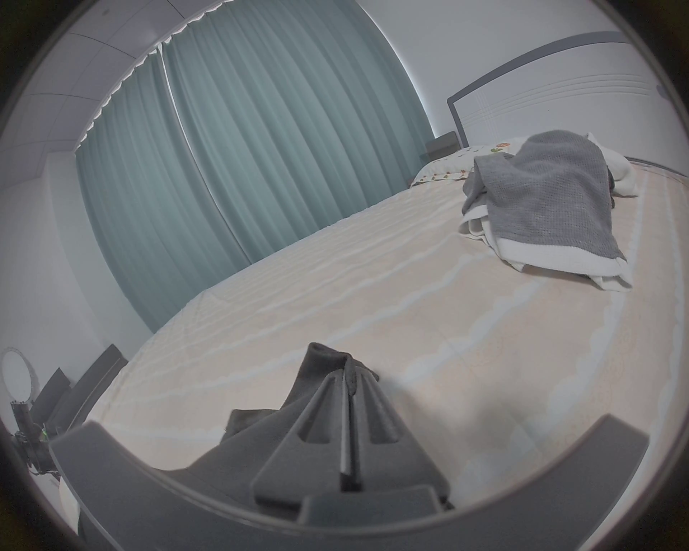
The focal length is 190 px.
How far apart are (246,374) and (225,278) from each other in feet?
4.91

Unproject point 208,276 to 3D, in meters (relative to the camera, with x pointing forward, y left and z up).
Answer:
(1.378, 1.166, -0.011)

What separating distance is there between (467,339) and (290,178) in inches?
54.08

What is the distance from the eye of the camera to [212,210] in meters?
1.19

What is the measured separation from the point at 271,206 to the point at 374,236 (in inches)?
42.12

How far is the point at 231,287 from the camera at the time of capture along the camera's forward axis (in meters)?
0.72

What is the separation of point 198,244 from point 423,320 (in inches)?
67.27

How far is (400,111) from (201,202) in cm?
167.3

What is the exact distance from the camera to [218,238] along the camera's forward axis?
127.2 cm

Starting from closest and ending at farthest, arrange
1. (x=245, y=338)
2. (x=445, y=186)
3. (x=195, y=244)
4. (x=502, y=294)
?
1. (x=502, y=294)
2. (x=245, y=338)
3. (x=445, y=186)
4. (x=195, y=244)

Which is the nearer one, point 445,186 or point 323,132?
point 445,186

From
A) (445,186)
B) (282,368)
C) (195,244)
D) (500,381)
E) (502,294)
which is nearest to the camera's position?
(500,381)

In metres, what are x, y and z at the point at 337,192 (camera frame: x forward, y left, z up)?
(1.266, 0.047, 0.592)

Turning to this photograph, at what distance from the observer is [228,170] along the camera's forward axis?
1.10m

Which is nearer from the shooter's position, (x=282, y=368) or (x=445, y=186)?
(x=282, y=368)

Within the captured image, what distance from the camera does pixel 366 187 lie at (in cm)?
128.0

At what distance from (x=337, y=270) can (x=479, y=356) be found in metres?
0.28

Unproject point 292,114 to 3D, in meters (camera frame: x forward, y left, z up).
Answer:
(1.003, 0.357, 1.109)

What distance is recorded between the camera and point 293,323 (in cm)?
24.9

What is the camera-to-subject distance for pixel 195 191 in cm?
110.8

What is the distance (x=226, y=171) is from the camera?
109.7 cm

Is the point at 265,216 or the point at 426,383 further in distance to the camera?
the point at 265,216

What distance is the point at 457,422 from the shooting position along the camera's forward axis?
0.248ft
